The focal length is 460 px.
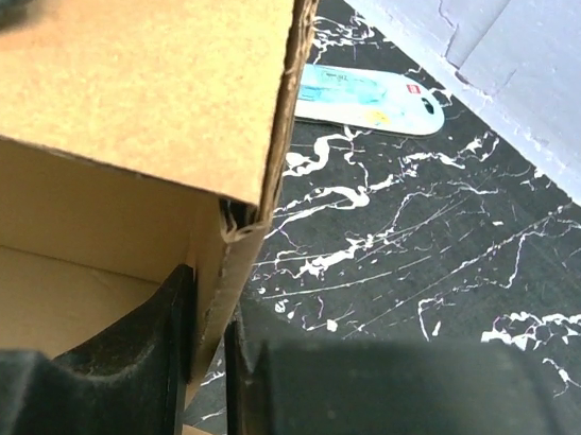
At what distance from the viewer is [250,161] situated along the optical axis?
0.061 m

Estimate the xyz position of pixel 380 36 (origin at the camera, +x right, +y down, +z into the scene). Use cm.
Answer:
(8.8, -18.0, 47.2)

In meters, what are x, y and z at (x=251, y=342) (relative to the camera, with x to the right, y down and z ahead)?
(-0.007, 0.022, 0.081)

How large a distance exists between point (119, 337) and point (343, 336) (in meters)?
0.187

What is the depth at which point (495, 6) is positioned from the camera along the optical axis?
42.2 centimetres

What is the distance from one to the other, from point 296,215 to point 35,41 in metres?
0.243

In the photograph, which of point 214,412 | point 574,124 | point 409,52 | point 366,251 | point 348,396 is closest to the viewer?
point 348,396

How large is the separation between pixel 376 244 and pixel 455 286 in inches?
2.13

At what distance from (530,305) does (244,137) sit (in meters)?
0.300

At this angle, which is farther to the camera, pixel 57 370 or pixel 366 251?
pixel 366 251

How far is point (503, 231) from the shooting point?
0.345m

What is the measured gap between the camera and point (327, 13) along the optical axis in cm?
47.1

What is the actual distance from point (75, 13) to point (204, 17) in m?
0.018

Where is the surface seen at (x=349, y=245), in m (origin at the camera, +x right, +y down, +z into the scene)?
(0.036, 0.018, 0.294)

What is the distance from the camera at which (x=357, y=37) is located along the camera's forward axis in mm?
457

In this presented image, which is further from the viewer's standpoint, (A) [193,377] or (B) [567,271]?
(B) [567,271]

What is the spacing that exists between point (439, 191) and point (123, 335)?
305 mm

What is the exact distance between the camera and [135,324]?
3.49 inches

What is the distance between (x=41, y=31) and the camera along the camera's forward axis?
0.189ft

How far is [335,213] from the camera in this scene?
0.306 meters

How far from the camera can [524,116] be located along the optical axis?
0.429 m

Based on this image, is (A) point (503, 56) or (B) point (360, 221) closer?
(B) point (360, 221)

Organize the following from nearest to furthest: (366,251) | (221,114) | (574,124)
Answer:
1. (221,114)
2. (366,251)
3. (574,124)
